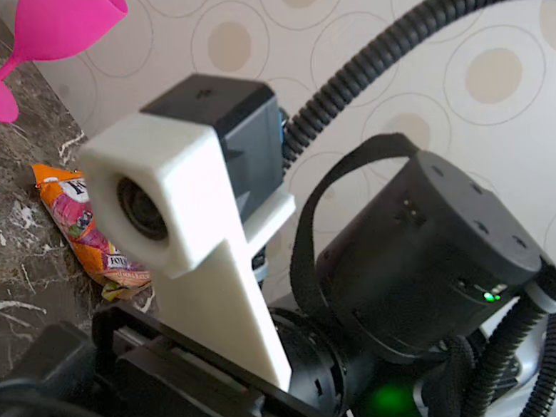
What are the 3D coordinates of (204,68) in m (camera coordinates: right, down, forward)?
(-0.104, -0.174, 0.645)

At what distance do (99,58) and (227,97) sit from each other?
611mm

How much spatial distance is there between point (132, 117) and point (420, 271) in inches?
4.42

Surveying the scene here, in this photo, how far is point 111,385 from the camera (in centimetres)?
16.0

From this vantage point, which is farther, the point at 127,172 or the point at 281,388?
the point at 281,388

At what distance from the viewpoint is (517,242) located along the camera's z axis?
19.1cm

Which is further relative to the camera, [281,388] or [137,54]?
[137,54]

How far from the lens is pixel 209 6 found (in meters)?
0.628

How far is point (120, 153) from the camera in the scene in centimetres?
10.8

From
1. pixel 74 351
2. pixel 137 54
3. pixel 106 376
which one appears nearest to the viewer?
pixel 74 351

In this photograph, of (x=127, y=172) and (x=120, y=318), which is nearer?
(x=127, y=172)

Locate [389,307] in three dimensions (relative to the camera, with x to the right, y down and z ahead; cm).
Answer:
(3.9, 3.5, 18.6)

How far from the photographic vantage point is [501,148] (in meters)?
0.642

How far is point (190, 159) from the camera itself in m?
0.103

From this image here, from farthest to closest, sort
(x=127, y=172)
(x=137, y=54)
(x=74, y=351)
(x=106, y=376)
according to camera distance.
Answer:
(x=137, y=54), (x=106, y=376), (x=74, y=351), (x=127, y=172)

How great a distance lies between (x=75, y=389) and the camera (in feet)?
0.473

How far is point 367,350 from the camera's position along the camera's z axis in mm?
205

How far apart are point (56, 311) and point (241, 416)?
305mm

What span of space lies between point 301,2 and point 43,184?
37.7cm

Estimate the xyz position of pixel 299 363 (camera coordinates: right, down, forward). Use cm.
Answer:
(0.6, 5.4, 17.9)

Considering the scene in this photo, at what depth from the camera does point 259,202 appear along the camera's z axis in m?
0.128

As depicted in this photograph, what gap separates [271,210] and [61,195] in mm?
366
